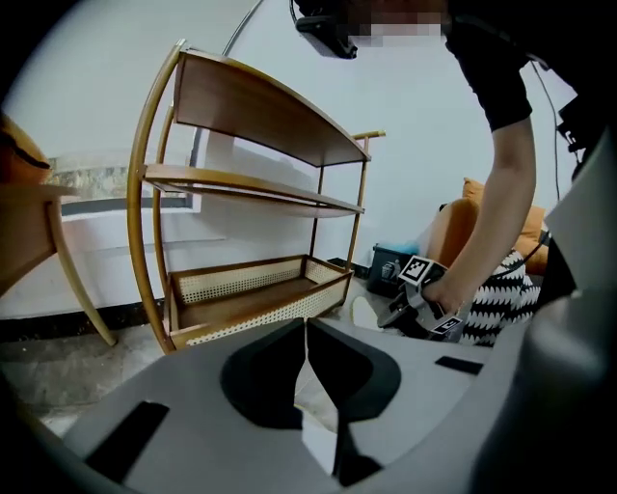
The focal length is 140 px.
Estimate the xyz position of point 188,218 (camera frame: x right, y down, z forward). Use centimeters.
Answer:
(-38.0, -9.3, 39.2)

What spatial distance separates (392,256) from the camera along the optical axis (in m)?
0.78

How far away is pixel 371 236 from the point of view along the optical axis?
3.373 feet

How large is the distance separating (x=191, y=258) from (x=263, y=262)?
29.6 cm

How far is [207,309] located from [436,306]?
0.66 m

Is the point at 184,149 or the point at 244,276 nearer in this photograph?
the point at 184,149

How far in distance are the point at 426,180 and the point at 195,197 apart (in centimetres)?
125.5

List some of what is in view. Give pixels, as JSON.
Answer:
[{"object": "curved wooden shelf rack", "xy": [251, 192]}]

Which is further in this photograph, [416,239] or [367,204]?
[367,204]

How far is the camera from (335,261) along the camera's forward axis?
1144mm

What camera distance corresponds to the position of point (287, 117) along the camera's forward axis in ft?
0.99

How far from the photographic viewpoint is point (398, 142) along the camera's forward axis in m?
0.83

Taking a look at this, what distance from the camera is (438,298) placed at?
0.672 ft

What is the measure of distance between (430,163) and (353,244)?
846 millimetres

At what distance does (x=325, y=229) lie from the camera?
100.8 centimetres

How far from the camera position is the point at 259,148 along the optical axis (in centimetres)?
51.8

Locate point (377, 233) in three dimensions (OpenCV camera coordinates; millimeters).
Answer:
(522, -104, 1002)

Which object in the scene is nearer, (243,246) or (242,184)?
(242,184)
